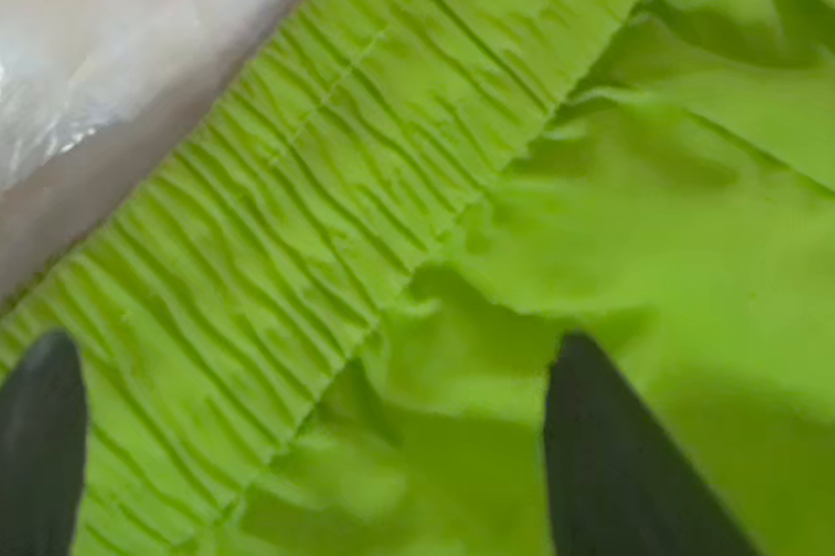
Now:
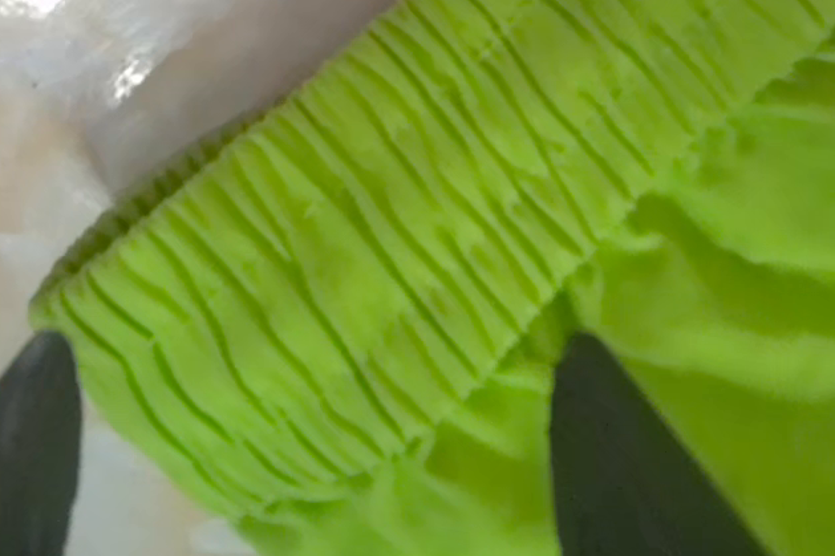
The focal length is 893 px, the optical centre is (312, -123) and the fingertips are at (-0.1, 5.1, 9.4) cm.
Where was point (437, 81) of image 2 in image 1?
[232, 190]
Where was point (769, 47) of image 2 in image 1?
[505, 132]
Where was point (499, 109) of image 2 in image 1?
[287, 208]
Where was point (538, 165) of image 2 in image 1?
[324, 252]
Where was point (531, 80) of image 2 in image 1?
[313, 180]
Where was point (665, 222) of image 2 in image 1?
[443, 287]
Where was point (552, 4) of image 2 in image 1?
[328, 113]
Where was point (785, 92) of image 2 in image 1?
[522, 168]
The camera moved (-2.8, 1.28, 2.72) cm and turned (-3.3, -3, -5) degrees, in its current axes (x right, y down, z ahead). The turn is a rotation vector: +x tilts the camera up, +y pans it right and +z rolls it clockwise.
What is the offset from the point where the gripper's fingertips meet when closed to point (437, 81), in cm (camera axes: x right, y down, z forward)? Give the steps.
Match in image 1: (232, 190)
Lens distortion: small
Corrected for the turn = (232, 190) rotated by (3.3, 3, 5) degrees = (256, 126)
Parallax in x = 256 - 437 = -181 px
Pixels from centre = 256 - 312 = -56 px
Depth = (focal length * move right - pixels from centre * move ahead) / parallax = (893 * (-2.8) - (-56) * 2.72) / (-181) = (-2500.4 - (-152.32)) / (-181) = -2348.08 / (-181) = 13.0 cm
Right of the camera: about 1.8 cm
Down from the camera: about 2.8 cm
Offset = (right, down, depth) - fingertips = (1.8, 2.8, 13.0) - (-0.1, 5.1, 9.4) = (1.9, -2.3, 3.6) cm
Between the fingers? no
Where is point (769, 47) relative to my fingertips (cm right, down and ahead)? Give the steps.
Match in image 1: (505, 132)
Lens distortion: small
Corrected for the turn = (505, 132) rotated by (3.3, 3, 5) degrees = (530, 98)
Parallax in x = 530 - 769 = -239 px
Pixels from centre = 530 - 312 = 218 px
Depth = (focal length * move right - pixels from centre * move ahead) / parallax = (893 * (-2.8) - 218 * 2.72) / (-239) = (-2500.4 - 592.96) / (-239) = -3093.36 / (-239) = 12.9 cm
Right of the camera: about 6.6 cm
Down from the camera: about 2.3 cm
Offset = (right, down, depth) - fingertips = (6.6, 2.3, 12.9) - (-0.1, 5.1, 9.4) = (6.7, -2.8, 3.5) cm
Between the fingers? no
